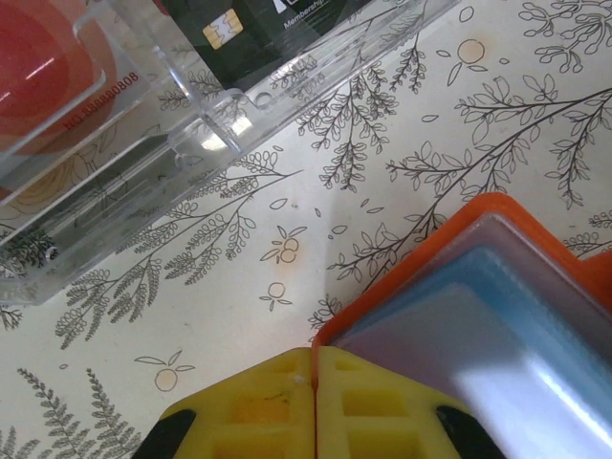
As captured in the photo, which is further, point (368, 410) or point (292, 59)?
point (292, 59)

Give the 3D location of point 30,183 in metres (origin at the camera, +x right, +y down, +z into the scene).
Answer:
(-0.091, -0.015, 0.120)

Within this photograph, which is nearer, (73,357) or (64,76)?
(64,76)

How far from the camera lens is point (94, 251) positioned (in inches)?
5.54

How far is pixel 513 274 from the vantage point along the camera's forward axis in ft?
0.337

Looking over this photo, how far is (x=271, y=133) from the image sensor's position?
0.447 ft

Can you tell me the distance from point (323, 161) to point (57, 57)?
83mm

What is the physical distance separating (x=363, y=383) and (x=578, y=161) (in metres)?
0.109

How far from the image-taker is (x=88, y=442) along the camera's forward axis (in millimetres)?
136

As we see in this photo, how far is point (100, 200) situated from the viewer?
0.142 metres

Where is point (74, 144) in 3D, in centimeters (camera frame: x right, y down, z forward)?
(-7.5, -2.7, 11.8)

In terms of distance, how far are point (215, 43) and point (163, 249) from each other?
0.241 ft

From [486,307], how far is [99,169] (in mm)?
143

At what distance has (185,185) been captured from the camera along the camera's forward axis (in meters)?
0.138

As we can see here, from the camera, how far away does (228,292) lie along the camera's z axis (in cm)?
13.4

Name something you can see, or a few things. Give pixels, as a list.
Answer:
- clear tray (144, 163)

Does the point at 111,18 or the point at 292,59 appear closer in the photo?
the point at 111,18

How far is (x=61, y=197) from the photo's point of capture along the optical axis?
0.472 ft
